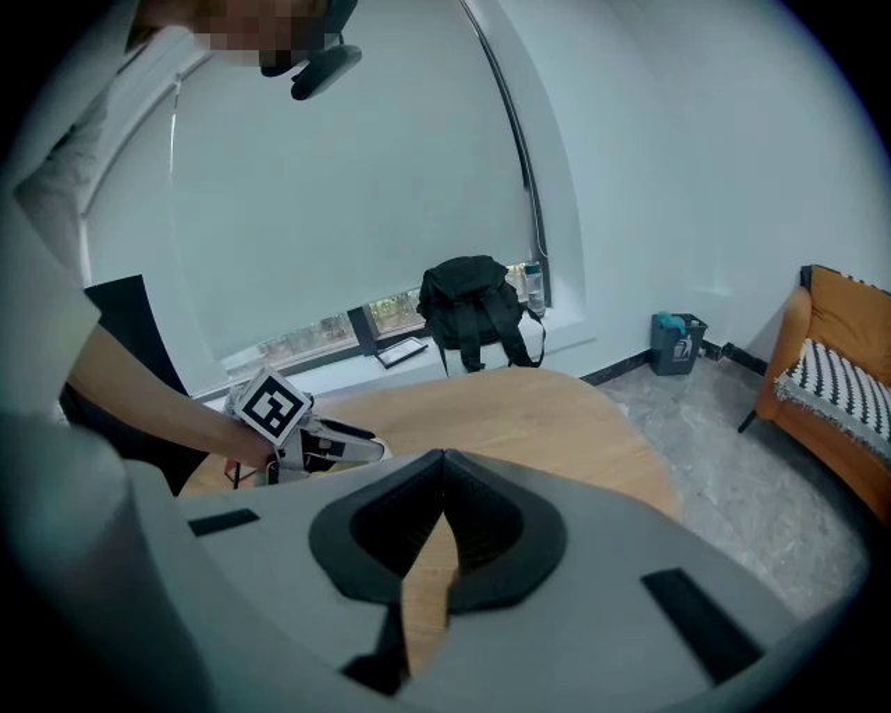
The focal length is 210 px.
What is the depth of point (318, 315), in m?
0.811
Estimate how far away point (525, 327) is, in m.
0.736
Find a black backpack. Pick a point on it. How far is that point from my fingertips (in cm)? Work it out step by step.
Where the fingertips would meet: pixel (435, 450), depth ≈ 10.7 cm
Black backpack: pixel (468, 305), depth ≈ 73.7 cm
Ahead = object depth - fingertip depth = 73.7 - 10.7 = 63.0 cm
Right of the fingertips ≈ 7.7 cm
Down from the fingertips ≈ -21.4 cm
Straight-line distance = √(ahead² + right² + down²) = √(63.0² + 7.7² + (-21.4)²) = 67.0 cm
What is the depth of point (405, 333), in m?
0.961
